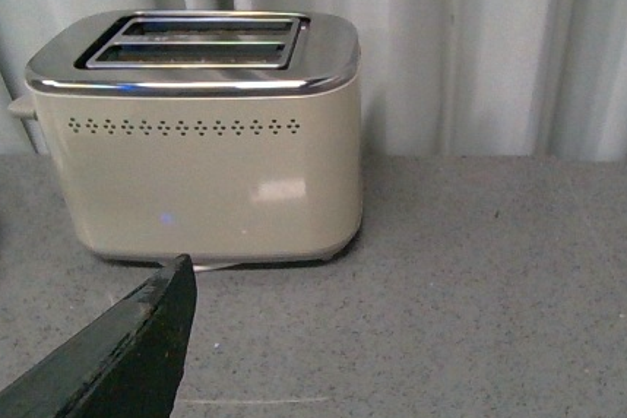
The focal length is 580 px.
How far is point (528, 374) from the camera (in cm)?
41.3
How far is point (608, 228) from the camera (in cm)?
55.7
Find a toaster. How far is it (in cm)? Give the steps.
Pixel: (203, 129)
Endpoints: (46, 138), (360, 138)
Apparent span = 360 - 46 = 314 px
True span ≈ 23.6 cm
Distance from the camera = focal length × true span / apparent span = 580 × 23.6 / 314 = 43.6 cm
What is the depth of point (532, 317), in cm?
45.9
